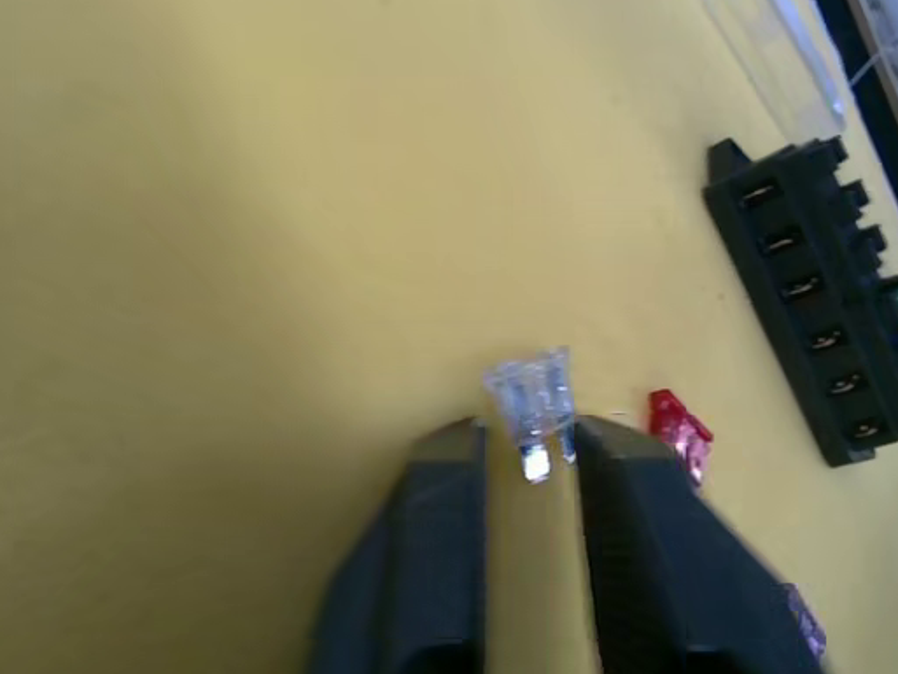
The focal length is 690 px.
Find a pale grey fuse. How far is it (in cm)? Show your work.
Pixel: (531, 400)
Endpoints: (523, 359), (551, 466)
Span in pixels = sqrt((551 - 523)^2 + (466 - 359)^2) = 111 px
Actual span: about 1.7 cm
Distance from the camera = focal length * actual span / span in pixels = 690 * 1.7 / 111 = 10.6 cm
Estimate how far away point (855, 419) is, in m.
0.205
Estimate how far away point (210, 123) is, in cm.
8.7
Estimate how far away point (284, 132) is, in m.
0.094
